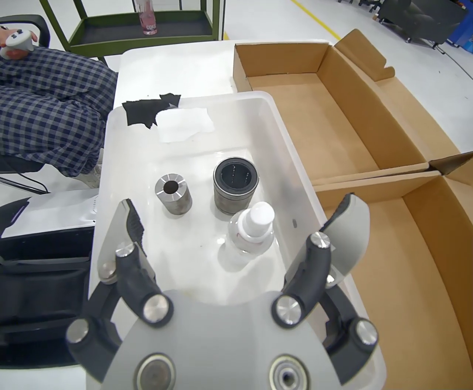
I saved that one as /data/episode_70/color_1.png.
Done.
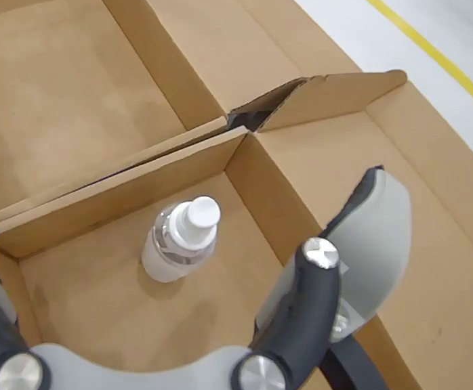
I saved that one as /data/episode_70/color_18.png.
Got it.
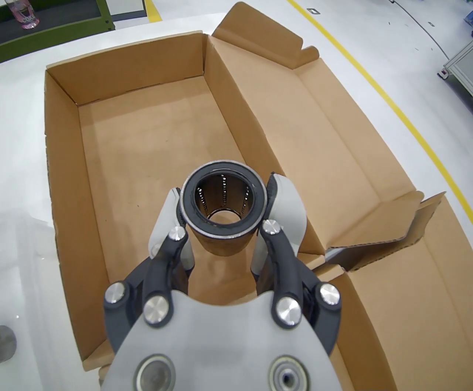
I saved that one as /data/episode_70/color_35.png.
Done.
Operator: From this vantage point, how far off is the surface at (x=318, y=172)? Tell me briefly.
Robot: The distance from the camera to the surface at (x=318, y=172) is 200 millimeters.
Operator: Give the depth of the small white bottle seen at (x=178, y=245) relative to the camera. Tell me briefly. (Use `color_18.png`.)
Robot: The distance between the lens and the small white bottle seen at (x=178, y=245) is 173 millimeters.
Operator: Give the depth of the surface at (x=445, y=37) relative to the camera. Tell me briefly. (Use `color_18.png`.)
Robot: The distance from the camera to the surface at (x=445, y=37) is 1736 millimeters.
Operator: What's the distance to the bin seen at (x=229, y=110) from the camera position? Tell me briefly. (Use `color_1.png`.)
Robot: The camera sees the bin seen at (x=229, y=110) at a depth of 229 millimeters.
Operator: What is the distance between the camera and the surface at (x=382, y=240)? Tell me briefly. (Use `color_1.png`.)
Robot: Seen from the camera, the surface at (x=382, y=240) lies at a depth of 238 millimeters.
